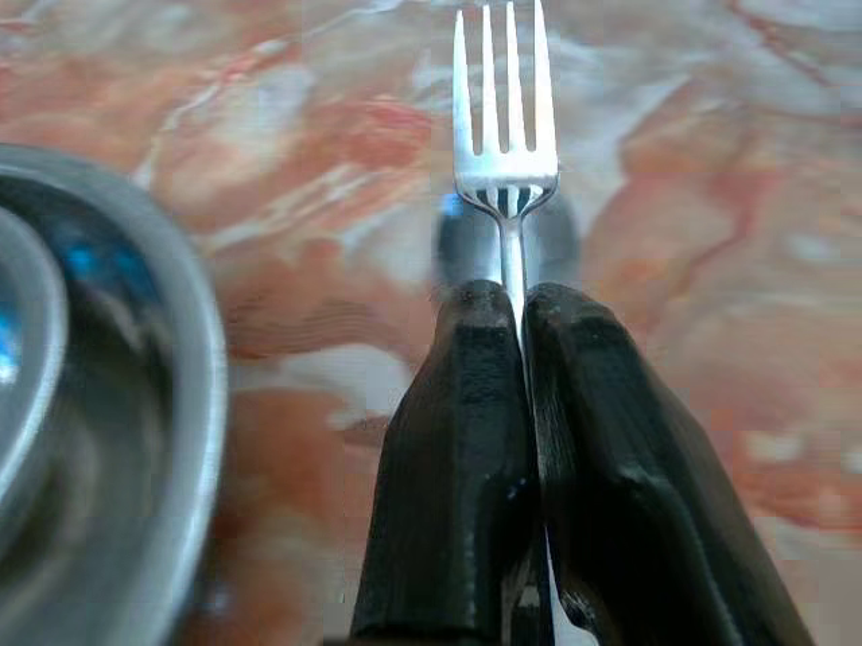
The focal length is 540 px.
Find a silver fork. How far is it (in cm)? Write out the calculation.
Location: (509, 182)
Edges: (456, 177), (556, 169)
Size in pixels = √((556 − 456)² + (177 − 169)²) = 100 px
Real size ≈ 2.6 cm
Depth = focal length × real size / size in pixels = 540 × 2.6 / 100 = 14.0 cm
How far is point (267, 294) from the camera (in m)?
0.157
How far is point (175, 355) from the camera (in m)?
0.091
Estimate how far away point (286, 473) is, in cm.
12.6
